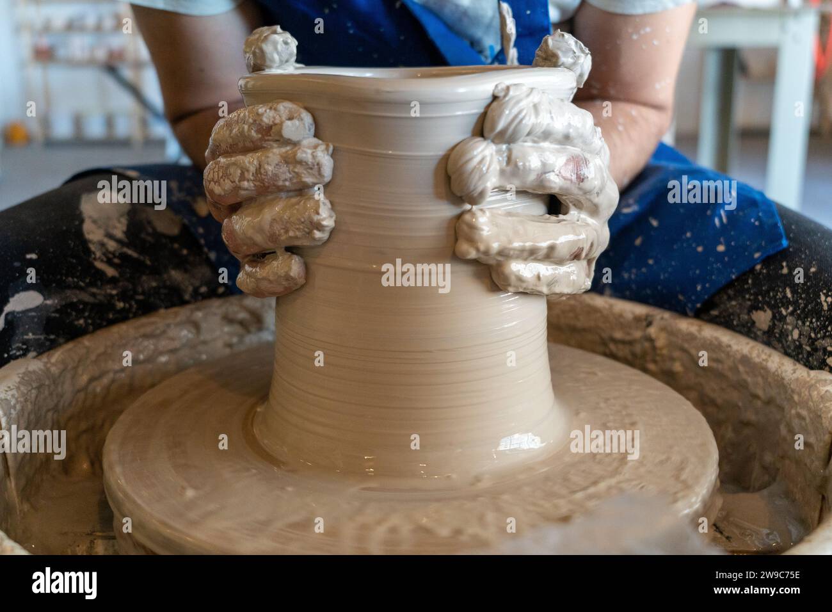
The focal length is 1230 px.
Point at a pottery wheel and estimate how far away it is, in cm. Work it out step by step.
Location: (374, 510)
Opposite edges: (104, 481), (715, 456)
Apparent size = sqrt((715 - 104)**2 + (481 - 456)**2) = 612 px
Actual size ~ 30.2 cm
Distance from the camera = focal length * actual size / apparent size = 1230 * 30.2 / 612 = 60.7 cm
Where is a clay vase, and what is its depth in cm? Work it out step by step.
Location: (406, 337)
Opposite edges: (390, 70), (423, 483)
Apparent size = sqrt((423 - 390)**2 + (483 - 70)**2) = 414 px
Actual size ~ 20.4 cm
Distance from the camera = focal length * actual size / apparent size = 1230 * 20.4 / 414 = 60.6 cm
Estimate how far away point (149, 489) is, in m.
0.60
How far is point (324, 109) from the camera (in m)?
0.58
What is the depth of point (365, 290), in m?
0.60
